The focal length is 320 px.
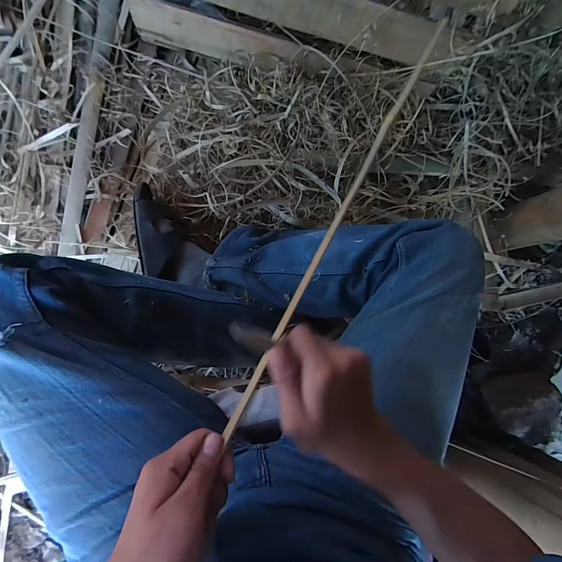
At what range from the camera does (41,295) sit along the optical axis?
356 mm

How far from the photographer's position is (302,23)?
1.724 feet

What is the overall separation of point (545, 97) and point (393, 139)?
37.2 cm

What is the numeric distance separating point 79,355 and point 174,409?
4.81 inches

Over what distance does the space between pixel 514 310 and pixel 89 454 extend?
2.799 ft

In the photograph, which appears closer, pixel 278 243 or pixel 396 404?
pixel 396 404

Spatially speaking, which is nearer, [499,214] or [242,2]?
[242,2]

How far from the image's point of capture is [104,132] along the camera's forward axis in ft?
2.03

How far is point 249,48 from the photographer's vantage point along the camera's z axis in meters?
0.60

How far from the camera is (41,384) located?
1.084 ft

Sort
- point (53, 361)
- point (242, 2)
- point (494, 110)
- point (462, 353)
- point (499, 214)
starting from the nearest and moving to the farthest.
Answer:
point (53, 361) → point (462, 353) → point (242, 2) → point (494, 110) → point (499, 214)

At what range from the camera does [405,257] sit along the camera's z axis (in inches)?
16.99

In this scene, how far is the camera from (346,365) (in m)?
0.25

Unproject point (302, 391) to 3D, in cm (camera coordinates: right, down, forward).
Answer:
(1.6, 8.5, 24.4)

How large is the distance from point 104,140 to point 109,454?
1.839ft

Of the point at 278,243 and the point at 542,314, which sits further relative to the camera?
the point at 542,314

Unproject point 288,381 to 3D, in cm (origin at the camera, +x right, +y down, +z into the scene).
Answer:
(0.6, 7.8, 24.6)

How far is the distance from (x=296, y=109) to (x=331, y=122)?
0.231 feet

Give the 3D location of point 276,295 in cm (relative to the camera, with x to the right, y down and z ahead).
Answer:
(-0.7, 2.4, 52.0)

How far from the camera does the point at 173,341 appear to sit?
0.48 m

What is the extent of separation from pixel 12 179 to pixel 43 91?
0.17 m

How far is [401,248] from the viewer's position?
432 mm

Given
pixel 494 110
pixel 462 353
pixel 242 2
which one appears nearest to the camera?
pixel 462 353
